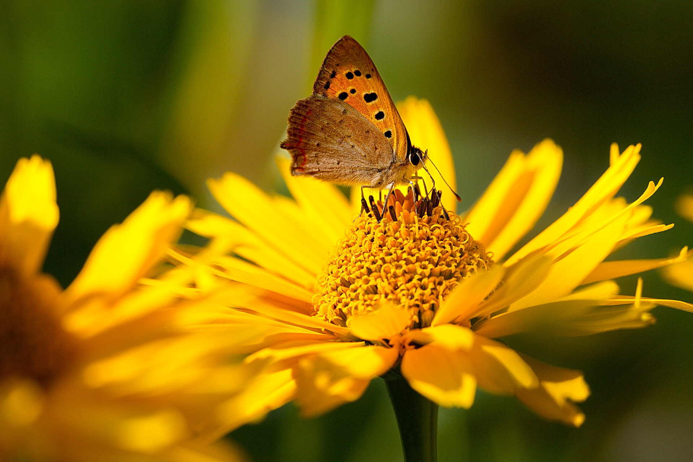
Estimate the distance from the camera to the butterfly @ (351, 127). Measure in m. A rough figure will do. -> Approx. 0.11 m
